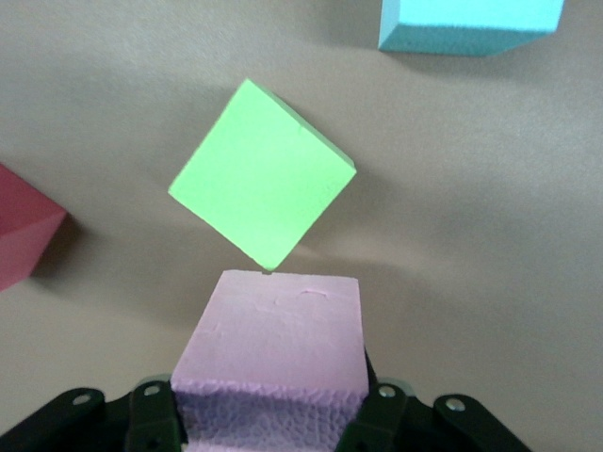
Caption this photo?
A robot gripper holds a purple block above a grey surface with other colored blocks on it.

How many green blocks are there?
One

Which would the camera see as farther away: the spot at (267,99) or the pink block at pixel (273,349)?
the spot at (267,99)

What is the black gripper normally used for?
Grasping and holding objects

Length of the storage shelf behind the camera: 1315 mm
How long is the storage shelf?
The storage shelf is 1315 mm long.

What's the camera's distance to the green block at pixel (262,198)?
~0.159 m

